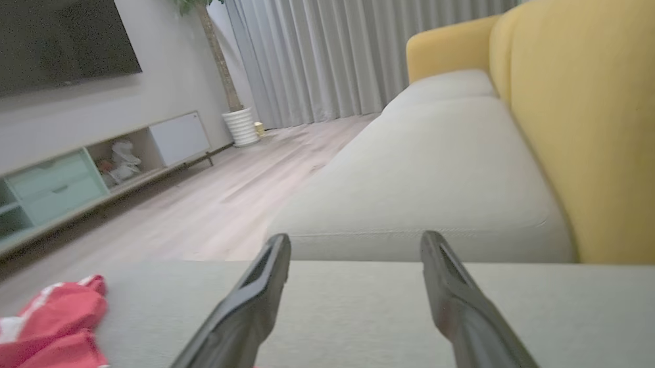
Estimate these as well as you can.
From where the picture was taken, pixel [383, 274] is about 37.0 cm away.
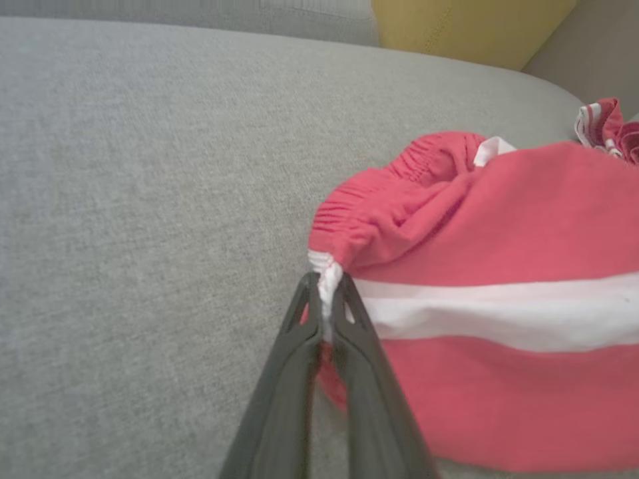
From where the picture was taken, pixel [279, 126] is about 18.6 cm away.
